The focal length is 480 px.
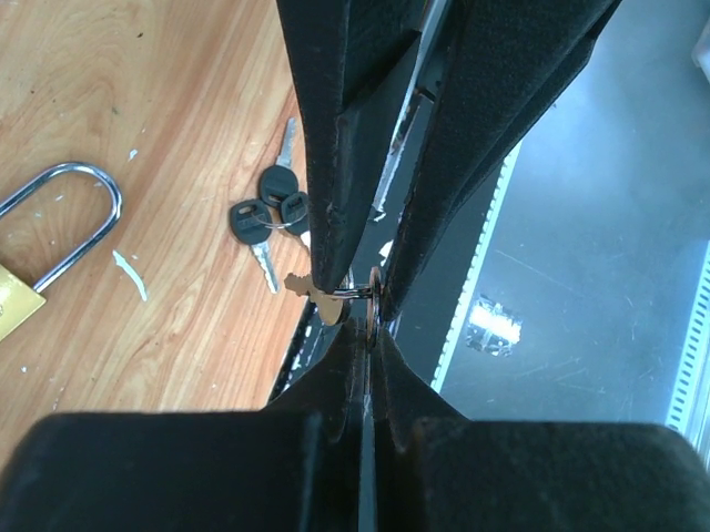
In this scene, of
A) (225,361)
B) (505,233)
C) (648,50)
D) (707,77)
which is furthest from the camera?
(707,77)

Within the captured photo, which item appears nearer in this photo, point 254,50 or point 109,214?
point 109,214

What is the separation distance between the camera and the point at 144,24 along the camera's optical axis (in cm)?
28.9

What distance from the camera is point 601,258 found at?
485 millimetres

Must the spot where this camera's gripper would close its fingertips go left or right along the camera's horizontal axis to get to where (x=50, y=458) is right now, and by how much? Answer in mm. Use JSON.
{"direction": "left", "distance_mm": 25}

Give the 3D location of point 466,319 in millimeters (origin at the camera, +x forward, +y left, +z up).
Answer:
(402, -94, -46)

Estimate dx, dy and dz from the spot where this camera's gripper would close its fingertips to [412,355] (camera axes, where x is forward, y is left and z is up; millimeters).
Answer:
(227, -41, -50)

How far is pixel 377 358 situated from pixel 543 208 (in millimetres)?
387

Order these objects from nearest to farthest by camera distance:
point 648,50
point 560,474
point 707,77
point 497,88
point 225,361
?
point 560,474 < point 497,88 < point 225,361 < point 648,50 < point 707,77

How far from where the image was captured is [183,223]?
300 millimetres

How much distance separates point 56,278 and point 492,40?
271mm

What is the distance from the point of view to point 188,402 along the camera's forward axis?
11.92 inches

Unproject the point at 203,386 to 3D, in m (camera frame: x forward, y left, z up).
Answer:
(0.307, 0.096, -0.077)

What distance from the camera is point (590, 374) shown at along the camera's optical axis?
18.87 inches

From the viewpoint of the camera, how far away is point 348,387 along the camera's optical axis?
0.294 feet

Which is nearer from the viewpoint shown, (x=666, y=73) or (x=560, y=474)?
(x=560, y=474)

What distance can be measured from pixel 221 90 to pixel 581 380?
0.422 m

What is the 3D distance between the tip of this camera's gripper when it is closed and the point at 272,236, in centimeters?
19.1

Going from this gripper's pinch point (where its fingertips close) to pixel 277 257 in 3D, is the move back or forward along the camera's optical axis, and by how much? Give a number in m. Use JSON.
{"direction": "forward", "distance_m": 0.179}

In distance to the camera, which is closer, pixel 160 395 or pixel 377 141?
pixel 377 141

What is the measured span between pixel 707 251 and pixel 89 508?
72.0cm

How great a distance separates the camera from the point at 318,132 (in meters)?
0.082

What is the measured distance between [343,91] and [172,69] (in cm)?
26.3

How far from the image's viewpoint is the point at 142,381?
11.43 inches

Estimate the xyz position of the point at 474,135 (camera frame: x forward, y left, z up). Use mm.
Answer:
(73, -18, 20)

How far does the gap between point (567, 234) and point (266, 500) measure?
1.582ft

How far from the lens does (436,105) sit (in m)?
0.074
